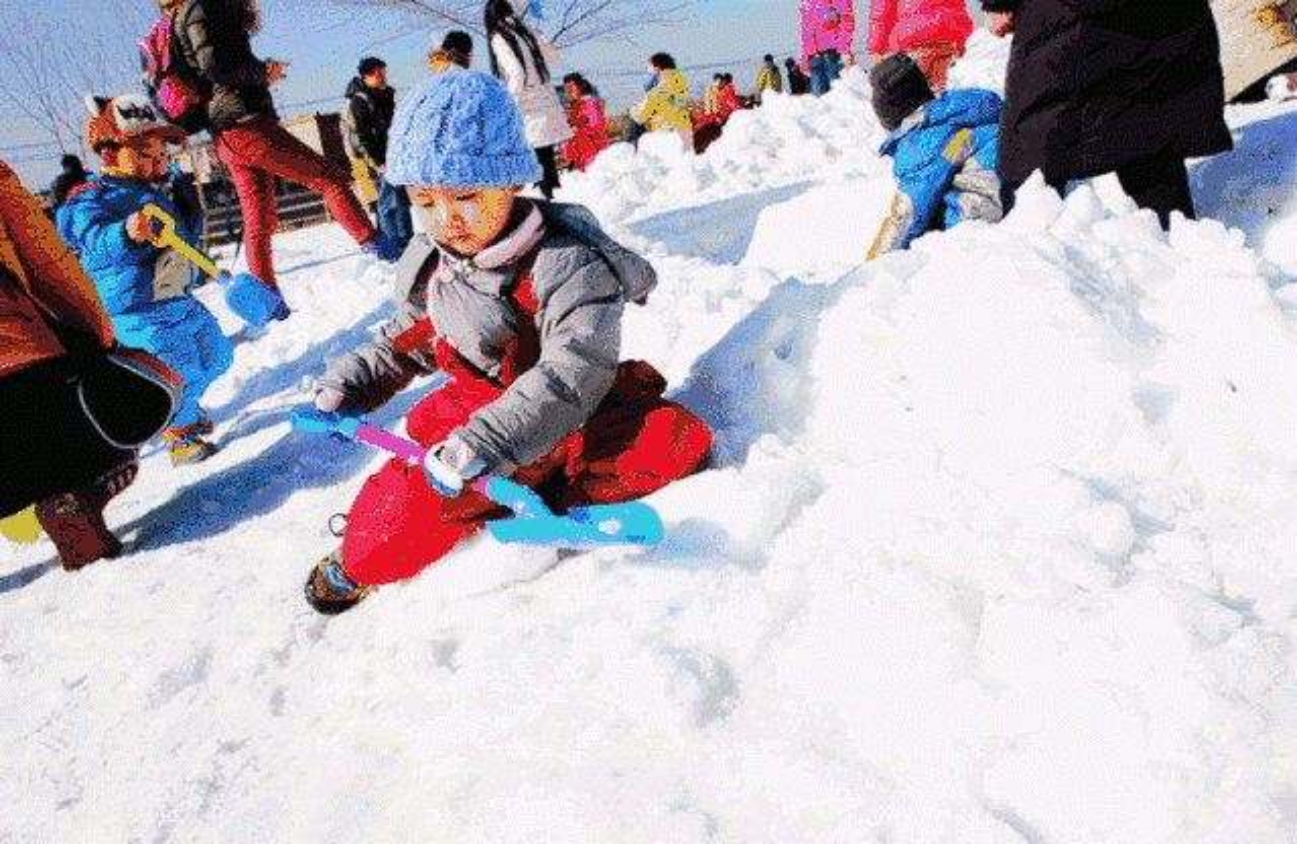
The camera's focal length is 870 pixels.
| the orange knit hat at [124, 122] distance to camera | 1.994 meters |
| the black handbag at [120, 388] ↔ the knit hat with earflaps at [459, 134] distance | 0.629 meters |
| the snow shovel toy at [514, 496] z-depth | 1.111 meters |
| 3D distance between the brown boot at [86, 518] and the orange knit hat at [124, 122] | 1.021 meters |
